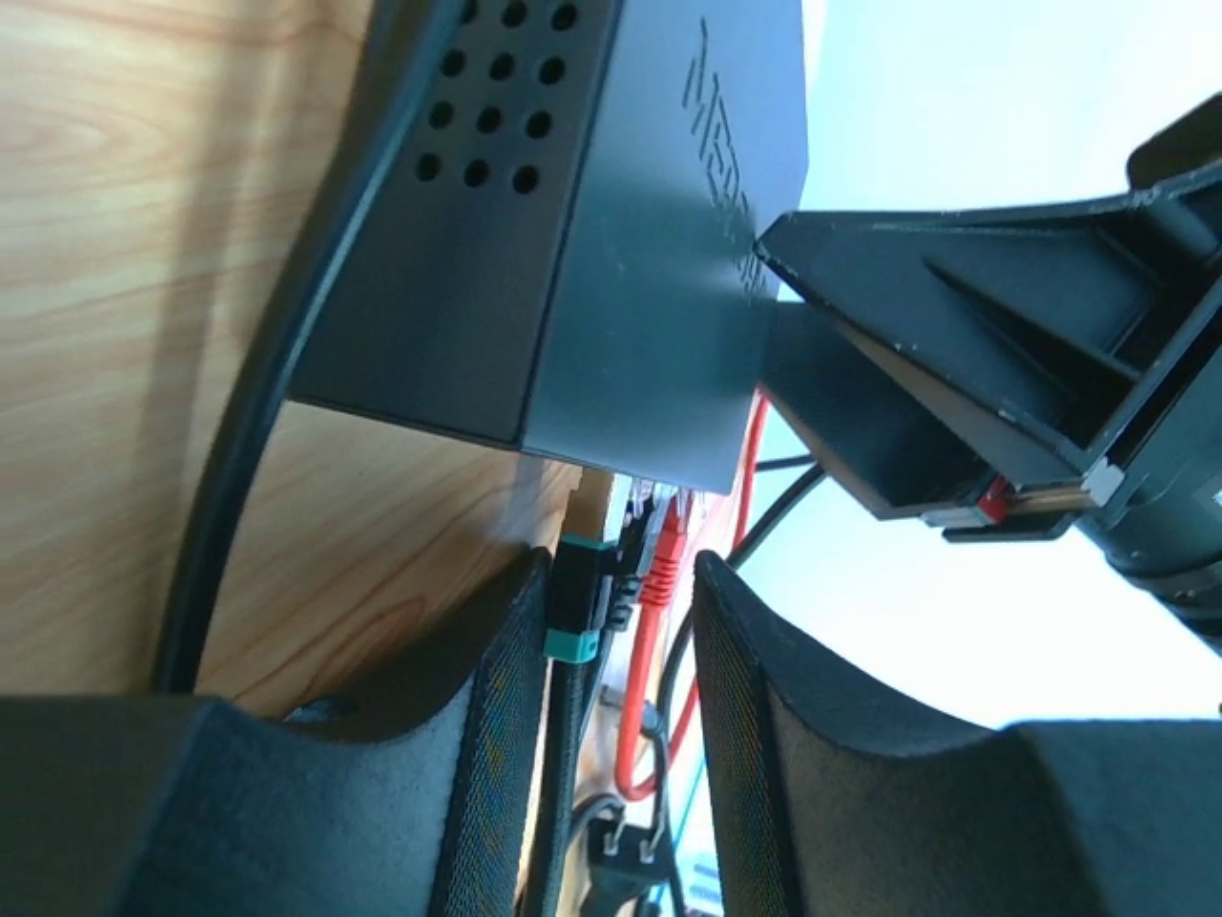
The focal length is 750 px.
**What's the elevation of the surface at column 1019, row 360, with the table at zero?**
around 8.3 cm

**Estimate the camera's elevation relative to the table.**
around 5.2 cm

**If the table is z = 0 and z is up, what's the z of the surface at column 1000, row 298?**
around 7.5 cm

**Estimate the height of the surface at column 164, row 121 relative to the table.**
around 0.0 cm

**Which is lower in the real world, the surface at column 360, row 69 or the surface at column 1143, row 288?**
the surface at column 360, row 69

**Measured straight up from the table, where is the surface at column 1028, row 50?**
around 9.2 cm

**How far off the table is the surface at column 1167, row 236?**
around 10.6 cm

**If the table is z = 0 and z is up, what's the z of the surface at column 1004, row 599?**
around 18.3 cm

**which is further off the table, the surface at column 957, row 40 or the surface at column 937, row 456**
the surface at column 937, row 456

